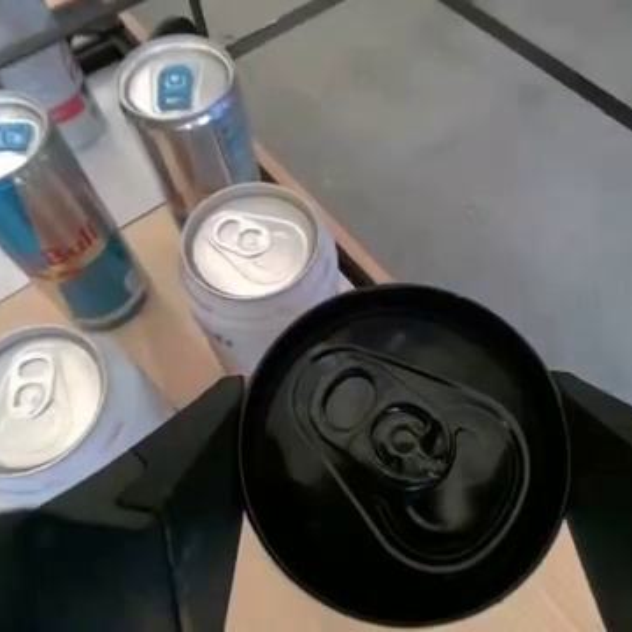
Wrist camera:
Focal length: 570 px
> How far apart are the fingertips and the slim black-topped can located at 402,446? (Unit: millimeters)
around 17mm
